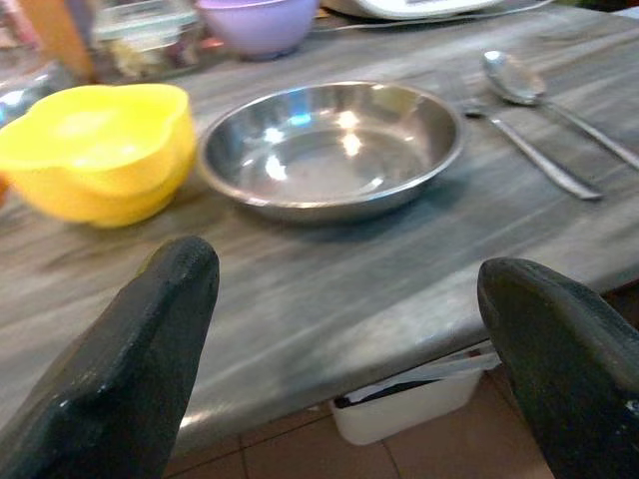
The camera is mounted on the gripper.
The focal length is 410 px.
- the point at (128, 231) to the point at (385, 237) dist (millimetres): 144
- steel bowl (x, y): (329, 145)
